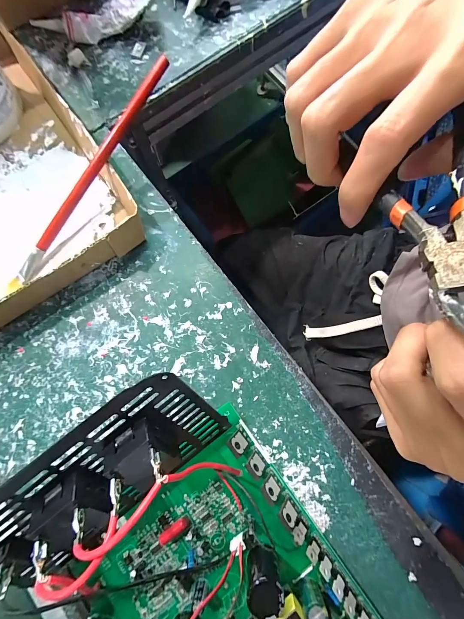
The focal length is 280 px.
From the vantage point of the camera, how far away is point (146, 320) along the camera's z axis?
0.27 metres

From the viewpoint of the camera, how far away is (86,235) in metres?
0.29

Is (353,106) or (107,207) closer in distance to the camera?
(353,106)

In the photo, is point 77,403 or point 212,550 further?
point 77,403

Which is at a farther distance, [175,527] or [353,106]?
[175,527]

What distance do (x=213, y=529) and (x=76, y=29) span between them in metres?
0.54

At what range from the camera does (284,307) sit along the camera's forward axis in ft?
1.69

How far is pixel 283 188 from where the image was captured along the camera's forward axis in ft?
2.91

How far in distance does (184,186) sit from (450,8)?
813mm

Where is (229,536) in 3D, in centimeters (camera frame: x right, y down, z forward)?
(-0.1, 18.5, 22.0)

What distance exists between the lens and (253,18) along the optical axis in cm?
34.5

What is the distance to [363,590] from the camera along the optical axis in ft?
0.68

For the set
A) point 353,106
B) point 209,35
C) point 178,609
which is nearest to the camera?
point 353,106

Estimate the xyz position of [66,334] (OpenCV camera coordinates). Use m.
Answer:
(-0.156, 0.025, 0.270)

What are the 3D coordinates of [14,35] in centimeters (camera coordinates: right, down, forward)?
(-26.2, -33.1, 36.0)

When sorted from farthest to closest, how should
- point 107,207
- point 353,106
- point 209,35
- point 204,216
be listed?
point 204,216 → point 209,35 → point 107,207 → point 353,106

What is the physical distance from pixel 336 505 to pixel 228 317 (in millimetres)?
187

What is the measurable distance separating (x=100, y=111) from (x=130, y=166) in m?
0.08

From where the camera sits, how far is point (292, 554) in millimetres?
215

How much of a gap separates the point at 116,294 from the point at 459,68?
27.4 centimetres

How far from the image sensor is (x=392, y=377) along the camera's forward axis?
11.7 cm

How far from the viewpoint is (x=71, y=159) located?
31.3cm

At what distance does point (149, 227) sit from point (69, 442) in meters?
0.21
